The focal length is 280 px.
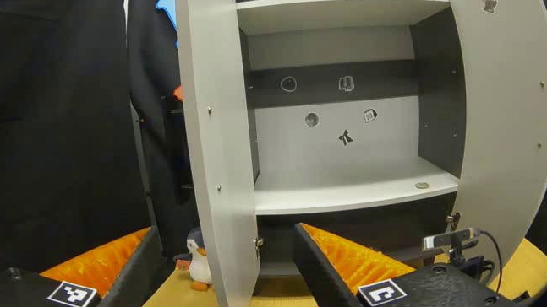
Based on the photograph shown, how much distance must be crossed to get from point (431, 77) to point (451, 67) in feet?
0.375

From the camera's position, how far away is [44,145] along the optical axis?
1.870 feet

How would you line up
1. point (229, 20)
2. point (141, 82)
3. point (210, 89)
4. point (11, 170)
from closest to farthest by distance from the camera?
1. point (210, 89)
2. point (229, 20)
3. point (11, 170)
4. point (141, 82)

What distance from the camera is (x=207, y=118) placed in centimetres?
26.4

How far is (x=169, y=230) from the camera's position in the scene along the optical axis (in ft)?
3.606

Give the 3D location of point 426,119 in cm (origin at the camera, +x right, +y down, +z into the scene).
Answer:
(43.3, -8.9, 67.0)

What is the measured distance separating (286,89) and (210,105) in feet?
1.575

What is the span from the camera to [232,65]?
376mm

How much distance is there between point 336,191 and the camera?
58.7 cm

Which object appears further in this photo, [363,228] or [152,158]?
[152,158]

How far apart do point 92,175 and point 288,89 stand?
705 mm

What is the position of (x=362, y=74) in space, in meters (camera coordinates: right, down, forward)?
(0.254, -0.239, 0.698)

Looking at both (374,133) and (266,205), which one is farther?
(374,133)

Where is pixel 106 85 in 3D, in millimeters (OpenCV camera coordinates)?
(-573, -252, 777)

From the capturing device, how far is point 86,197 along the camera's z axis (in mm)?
731

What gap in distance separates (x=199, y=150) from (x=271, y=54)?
1.767 feet

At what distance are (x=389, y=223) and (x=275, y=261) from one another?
13.32 inches

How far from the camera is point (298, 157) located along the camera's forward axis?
0.780 metres

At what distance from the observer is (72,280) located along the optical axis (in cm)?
7.7

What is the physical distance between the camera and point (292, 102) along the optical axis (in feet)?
2.396

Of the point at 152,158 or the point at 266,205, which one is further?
the point at 152,158

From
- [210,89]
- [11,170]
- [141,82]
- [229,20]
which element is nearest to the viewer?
[210,89]

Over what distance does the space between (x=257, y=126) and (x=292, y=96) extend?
13.7 cm
